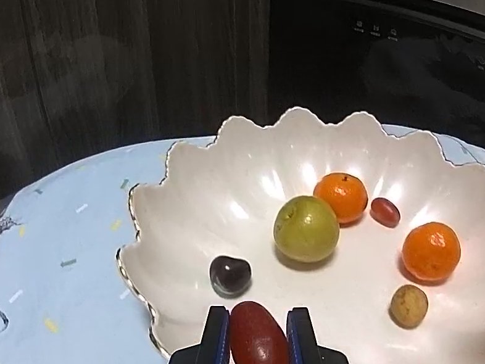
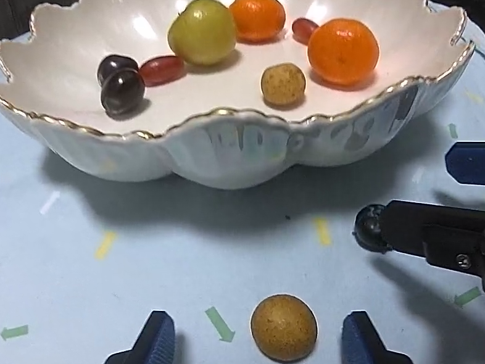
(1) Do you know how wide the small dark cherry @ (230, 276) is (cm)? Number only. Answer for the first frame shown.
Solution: 2.8
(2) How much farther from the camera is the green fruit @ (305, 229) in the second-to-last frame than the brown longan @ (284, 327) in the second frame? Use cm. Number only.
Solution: 13.9
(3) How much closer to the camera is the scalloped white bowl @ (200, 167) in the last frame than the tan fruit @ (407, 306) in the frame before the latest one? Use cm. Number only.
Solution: 10.0
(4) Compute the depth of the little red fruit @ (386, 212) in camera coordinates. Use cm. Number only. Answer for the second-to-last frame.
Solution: 31.0
